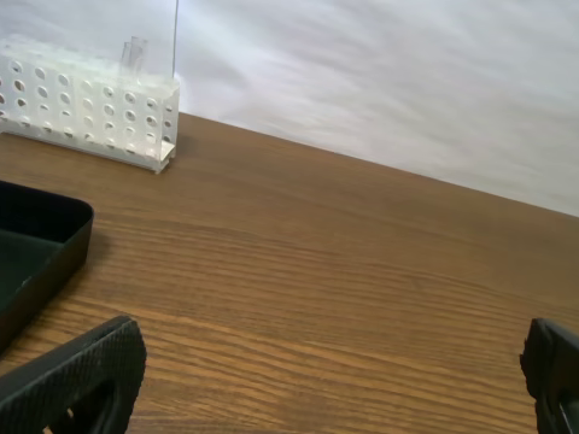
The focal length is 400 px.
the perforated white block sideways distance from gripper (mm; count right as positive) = -284
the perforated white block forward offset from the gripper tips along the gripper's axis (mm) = 347
